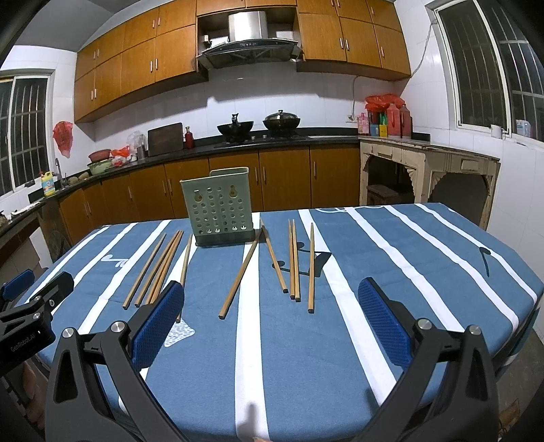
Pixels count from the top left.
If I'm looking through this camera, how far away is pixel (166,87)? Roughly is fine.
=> 1.6 m
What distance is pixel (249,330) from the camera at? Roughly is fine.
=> 0.2 m
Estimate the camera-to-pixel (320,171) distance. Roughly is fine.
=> 1.5 m
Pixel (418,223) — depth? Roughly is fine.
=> 0.4 m
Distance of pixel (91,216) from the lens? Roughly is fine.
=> 1.3 m
